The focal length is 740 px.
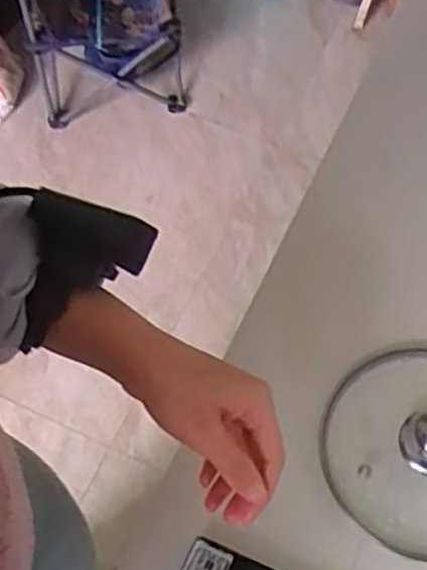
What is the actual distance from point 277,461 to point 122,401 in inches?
38.55

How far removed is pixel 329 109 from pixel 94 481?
940 millimetres

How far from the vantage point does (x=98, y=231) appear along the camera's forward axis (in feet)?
1.358

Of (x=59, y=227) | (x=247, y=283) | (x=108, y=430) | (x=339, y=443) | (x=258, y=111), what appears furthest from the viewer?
(x=258, y=111)

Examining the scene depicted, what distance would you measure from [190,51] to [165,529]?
118.5cm

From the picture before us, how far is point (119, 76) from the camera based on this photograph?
5.134 feet

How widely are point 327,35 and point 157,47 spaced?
45.3 cm

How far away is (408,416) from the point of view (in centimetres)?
60.4

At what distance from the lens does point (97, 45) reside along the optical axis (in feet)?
4.933

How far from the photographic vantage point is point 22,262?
403mm

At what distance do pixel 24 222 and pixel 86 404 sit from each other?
100.2cm

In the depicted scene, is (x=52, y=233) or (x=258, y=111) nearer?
(x=52, y=233)

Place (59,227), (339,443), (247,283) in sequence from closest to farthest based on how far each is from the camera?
(59,227)
(339,443)
(247,283)

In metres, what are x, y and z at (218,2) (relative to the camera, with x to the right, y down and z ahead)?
(0.009, -0.651, 1.785)

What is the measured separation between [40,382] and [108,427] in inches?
6.08

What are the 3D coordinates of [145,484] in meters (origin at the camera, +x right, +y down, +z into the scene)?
(-0.124, 0.364, 1.323)

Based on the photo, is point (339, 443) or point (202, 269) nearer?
point (339, 443)

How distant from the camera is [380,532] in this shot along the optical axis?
0.566m

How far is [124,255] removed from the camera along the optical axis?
0.415 metres

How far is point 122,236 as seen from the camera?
1.370 feet

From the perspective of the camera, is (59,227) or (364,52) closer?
(59,227)

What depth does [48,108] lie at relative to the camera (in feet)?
5.411

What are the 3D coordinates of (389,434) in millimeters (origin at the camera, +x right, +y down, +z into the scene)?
(143, 122, 601)
